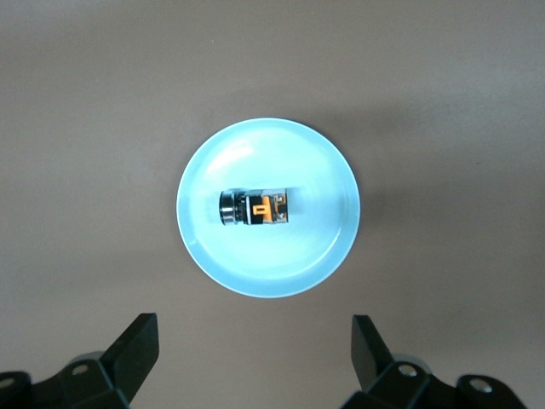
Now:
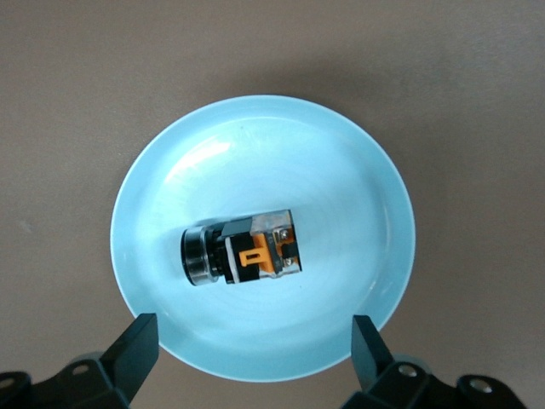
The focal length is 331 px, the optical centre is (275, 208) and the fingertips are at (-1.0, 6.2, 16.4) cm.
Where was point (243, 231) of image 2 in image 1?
[257, 195]
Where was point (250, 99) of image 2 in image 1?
[271, 120]
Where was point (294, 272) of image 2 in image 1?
[283, 222]
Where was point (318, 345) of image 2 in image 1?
[295, 275]
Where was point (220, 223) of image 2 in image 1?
[243, 191]
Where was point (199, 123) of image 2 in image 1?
[239, 130]
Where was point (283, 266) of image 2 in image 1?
[277, 217]
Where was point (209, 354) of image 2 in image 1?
[227, 271]
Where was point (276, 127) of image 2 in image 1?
[284, 138]
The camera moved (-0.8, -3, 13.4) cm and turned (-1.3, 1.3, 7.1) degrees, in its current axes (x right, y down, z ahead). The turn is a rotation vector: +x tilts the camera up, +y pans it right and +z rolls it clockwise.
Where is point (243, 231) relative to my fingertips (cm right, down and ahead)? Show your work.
In image 1: (257, 195)
Lens distortion: small
Corrected for the turn = (257, 195) rotated by (1.3, -1.3, -7.1) degrees = (248, 190)
Disparity in y = 190 - 231 = -41 px
Pixels from centre = 190 - 208 = -18 px
Depth = (focal length * move down - pixels from centre * move ahead) / disparity = (331 * (-3) - (-18) * 13.4) / (-41) = (-993 - (-241.2)) / (-41) = -751.8 / (-41) = 18.3 cm
Right of the camera = (x - centre x) * depth / focal length = (243 - 275) * 18.3 / 331 = -1.8 cm
Down from the camera = (y - centre y) * depth / focal length = (231 - 208) * 18.3 / 331 = 1.3 cm
Offset = (right, down, depth) - fingertips = (-1.8, 1.3, 18.3) - (-1.0, 6.2, 16.4) = (-0.8, -4.9, 1.9) cm
Between the fingers? no
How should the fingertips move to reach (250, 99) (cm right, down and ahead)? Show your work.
In image 1: (271, 120)
Lens distortion: small, but the point shifts too little to triangulate reliably
Depth: about 18.1 cm
Right of the camera = (x - centre x) * depth / focal length = (250 - 275) * 18.1 / 331 = -1.4 cm
Down from the camera = (y - centre y) * depth / focal length = (99 - 208) * 18.1 / 331 = -6.0 cm
Offset = (right, down, depth) - fingertips = (-1.4, -6.0, 18.1) - (-1.0, 6.2, 16.4) = (-0.4, -12.2, 1.7) cm
Between the fingers? no
